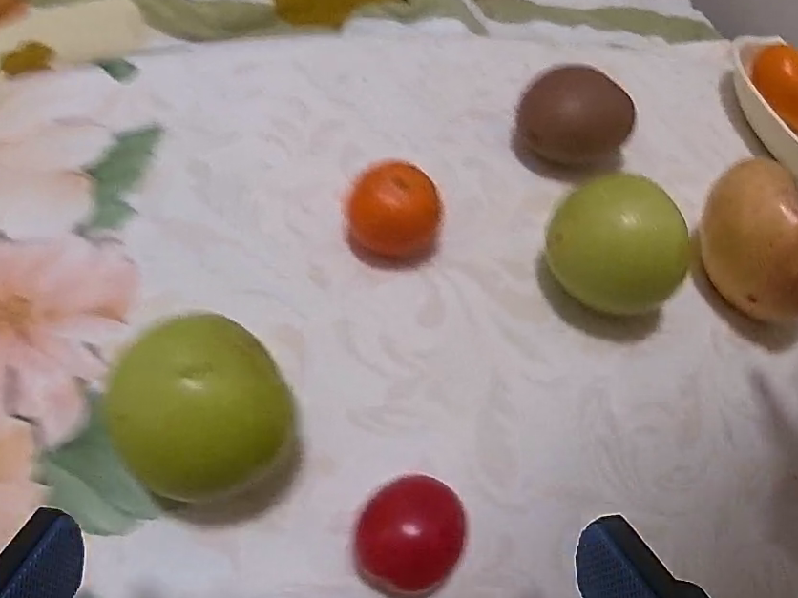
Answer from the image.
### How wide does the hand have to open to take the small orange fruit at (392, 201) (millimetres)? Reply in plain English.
The width across the small orange fruit at (392, 201) works out to 34 millimetres.

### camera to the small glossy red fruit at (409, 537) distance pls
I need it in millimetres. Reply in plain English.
Looking through the camera, the small glossy red fruit at (409, 537) is about 145 millimetres away.

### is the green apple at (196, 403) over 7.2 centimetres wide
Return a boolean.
False

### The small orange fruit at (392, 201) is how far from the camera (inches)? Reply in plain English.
From the viewpoint of this photo, the small orange fruit at (392, 201) is 8 inches away.

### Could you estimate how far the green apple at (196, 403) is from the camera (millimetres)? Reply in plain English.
Relative to the camera, the green apple at (196, 403) sits at a depth of 138 millimetres.

